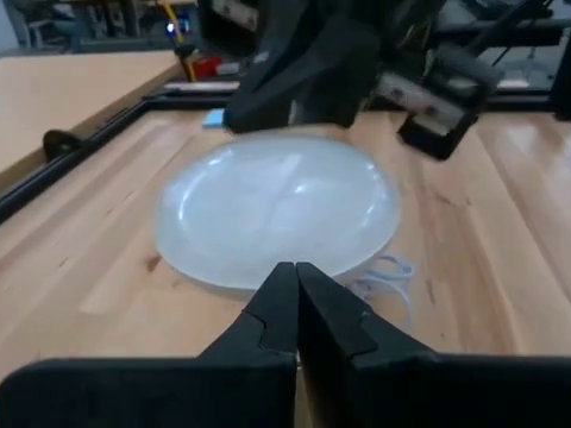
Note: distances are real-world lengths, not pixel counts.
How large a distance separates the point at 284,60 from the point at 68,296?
0.28 m

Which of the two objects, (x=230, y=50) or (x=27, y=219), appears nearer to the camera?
(x=230, y=50)

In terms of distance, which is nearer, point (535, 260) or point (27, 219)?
point (535, 260)

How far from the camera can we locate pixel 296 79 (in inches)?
7.85

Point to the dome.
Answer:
[277, 208]

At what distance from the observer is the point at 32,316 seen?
1.033ft

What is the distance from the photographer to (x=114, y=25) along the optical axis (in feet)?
9.02

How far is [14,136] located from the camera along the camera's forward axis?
1.980 ft

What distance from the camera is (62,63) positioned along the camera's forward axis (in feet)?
3.37

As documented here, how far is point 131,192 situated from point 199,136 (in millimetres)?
174

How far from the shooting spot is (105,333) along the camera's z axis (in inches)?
11.64

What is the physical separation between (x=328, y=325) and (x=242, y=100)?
0.496 feet

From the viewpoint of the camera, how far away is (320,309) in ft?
0.25

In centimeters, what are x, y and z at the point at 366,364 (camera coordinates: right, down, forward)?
(1.2, 2.2, 5.7)

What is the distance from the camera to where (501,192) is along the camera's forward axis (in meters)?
0.44

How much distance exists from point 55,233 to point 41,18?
3.41 meters

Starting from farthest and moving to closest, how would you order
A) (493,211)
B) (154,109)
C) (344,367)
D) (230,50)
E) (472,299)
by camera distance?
(154,109) → (493,211) → (472,299) → (230,50) → (344,367)

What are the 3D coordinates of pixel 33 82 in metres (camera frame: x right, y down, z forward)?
(-0.598, -0.313, 0.878)
